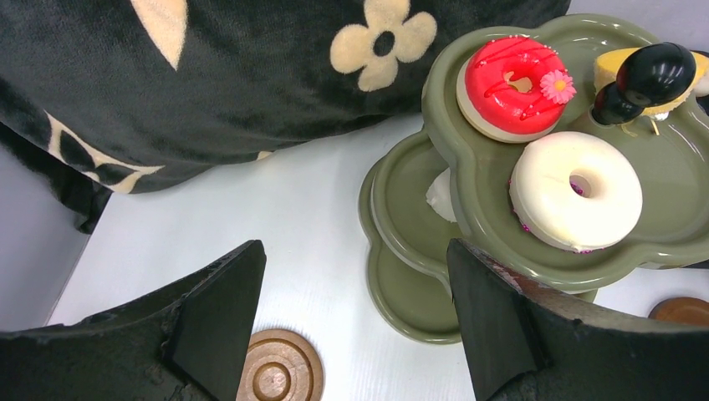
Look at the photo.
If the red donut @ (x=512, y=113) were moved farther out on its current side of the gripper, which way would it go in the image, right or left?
Right

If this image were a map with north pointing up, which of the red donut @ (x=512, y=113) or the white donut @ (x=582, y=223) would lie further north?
The red donut

